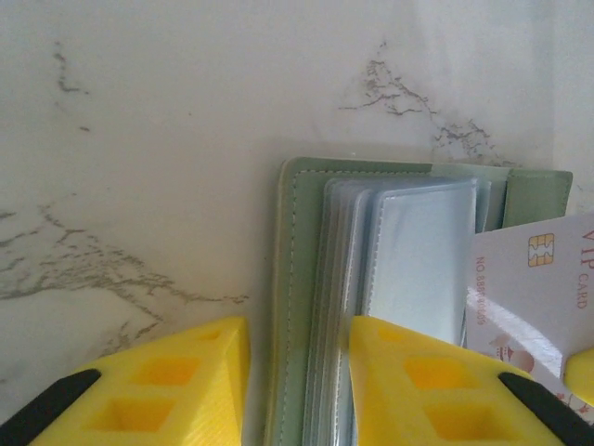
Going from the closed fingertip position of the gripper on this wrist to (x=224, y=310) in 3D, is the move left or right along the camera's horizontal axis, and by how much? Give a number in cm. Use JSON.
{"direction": "left", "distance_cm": 1.8}

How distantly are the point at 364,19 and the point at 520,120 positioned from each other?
91mm

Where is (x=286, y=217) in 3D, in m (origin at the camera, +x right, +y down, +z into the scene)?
(-0.002, -0.001, 0.086)

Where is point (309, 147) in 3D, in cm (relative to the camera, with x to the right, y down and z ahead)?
(0.3, -1.9, 9.1)

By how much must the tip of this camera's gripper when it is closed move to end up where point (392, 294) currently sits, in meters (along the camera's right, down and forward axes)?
(0.024, -0.011, 0.001)

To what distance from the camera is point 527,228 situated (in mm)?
127

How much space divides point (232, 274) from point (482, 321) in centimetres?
9.5

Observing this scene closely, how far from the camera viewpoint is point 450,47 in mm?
113

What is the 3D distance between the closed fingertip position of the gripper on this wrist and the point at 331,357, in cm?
1.0

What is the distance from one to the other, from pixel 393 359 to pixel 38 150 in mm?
73

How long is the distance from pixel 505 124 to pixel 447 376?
0.111m

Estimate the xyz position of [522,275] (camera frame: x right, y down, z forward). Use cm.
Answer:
(8.0, 1.9, 12.7)

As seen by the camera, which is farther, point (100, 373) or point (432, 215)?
point (432, 215)

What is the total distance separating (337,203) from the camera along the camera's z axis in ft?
0.280

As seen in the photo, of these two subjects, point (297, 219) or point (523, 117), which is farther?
point (523, 117)

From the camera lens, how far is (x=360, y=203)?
0.083 metres

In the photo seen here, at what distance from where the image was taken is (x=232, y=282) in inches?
3.45

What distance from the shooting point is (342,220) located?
0.085m

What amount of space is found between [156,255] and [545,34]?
6.48 inches

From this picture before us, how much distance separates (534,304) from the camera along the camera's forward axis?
5.10 inches

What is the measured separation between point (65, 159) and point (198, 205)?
26 mm

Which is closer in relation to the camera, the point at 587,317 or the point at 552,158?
the point at 587,317

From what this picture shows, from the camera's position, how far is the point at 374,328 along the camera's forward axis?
3.19 inches

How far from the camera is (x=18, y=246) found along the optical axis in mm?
62

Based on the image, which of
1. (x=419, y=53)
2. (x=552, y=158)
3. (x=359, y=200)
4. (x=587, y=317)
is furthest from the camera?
(x=552, y=158)

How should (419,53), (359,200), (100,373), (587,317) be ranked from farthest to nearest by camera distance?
(587,317) → (419,53) → (359,200) → (100,373)

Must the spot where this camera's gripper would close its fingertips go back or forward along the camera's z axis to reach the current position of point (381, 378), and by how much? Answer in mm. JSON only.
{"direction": "back", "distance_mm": 32}
